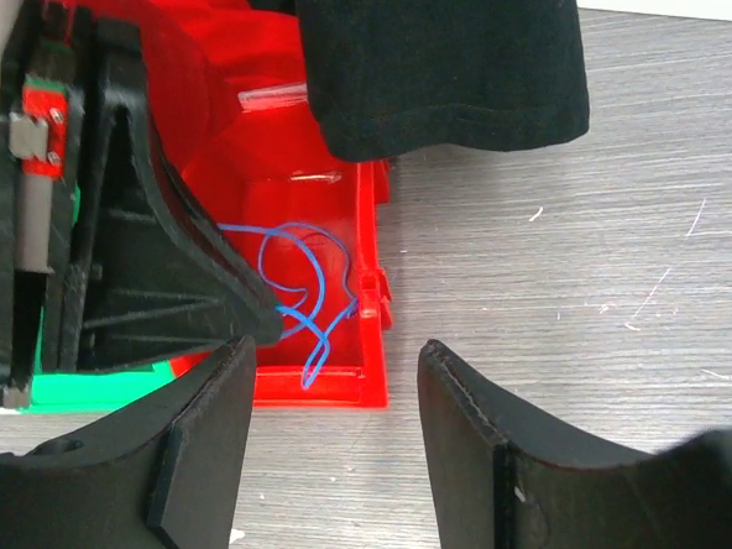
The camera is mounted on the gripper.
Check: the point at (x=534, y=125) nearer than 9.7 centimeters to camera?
No
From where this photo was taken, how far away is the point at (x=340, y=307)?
34.7 centimeters
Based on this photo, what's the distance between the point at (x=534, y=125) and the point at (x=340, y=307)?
17.6 centimeters
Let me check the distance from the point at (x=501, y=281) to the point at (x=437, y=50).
19.1 centimeters
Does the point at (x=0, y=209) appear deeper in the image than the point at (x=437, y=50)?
No
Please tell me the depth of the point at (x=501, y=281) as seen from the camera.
33.9 centimeters
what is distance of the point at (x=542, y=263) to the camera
33.8 centimeters
